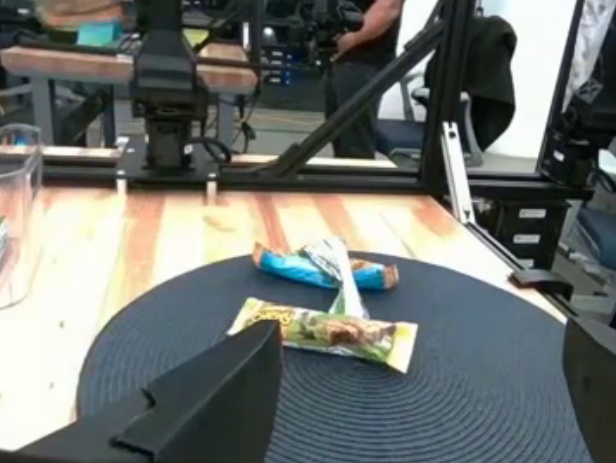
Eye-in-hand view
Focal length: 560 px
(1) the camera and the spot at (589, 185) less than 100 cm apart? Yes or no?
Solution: Yes.
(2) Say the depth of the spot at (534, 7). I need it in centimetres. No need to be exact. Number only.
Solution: 324
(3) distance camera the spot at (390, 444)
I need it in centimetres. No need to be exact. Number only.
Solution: 32
